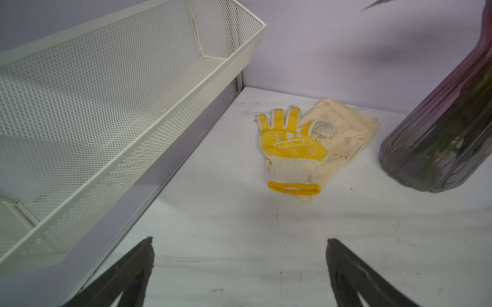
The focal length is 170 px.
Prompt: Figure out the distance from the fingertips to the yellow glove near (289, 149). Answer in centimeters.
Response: 23.5 centimetres

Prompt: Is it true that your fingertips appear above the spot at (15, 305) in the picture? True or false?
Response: true

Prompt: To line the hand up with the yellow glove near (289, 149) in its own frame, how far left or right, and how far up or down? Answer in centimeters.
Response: right 8.5 centimetres; down 4.7 centimetres

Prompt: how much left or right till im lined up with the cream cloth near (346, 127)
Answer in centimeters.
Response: right 21.1 centimetres

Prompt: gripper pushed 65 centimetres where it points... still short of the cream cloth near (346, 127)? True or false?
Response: false

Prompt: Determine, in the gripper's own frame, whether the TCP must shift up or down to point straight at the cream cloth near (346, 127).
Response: down

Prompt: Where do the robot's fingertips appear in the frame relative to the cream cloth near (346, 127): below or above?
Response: below

